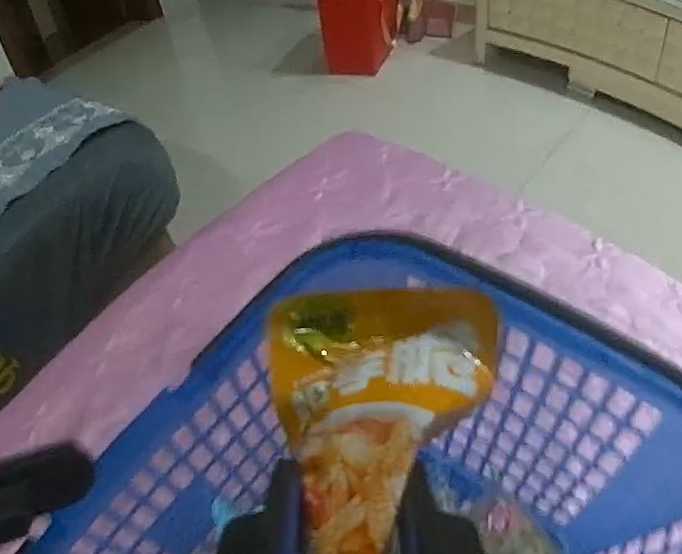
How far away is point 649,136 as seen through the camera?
1.181 metres

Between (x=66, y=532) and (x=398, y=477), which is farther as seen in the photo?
(x=66, y=532)

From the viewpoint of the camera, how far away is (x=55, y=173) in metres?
0.560

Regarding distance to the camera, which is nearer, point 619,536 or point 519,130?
point 619,536

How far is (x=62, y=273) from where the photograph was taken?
55.1 centimetres

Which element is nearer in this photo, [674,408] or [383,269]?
[674,408]

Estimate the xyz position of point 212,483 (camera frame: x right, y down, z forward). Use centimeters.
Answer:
(-5.4, 8.5, 19.2)

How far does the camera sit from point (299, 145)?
1283 millimetres

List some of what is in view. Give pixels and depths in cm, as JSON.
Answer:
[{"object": "basket", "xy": [637, 380], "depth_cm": 14.7}, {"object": "orange snack bag", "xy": [373, 380], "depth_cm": 11.6}]

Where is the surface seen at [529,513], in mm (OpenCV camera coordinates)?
(91, 111, 209)

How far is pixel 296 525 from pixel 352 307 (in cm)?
5.9

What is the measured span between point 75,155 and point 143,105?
3.944 ft

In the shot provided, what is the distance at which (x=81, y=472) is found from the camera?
0.109m

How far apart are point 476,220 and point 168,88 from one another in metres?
1.649

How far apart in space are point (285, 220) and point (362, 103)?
1094 millimetres

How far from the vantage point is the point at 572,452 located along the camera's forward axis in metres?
0.187

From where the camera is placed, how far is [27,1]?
260.6cm

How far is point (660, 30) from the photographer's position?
1.025 m
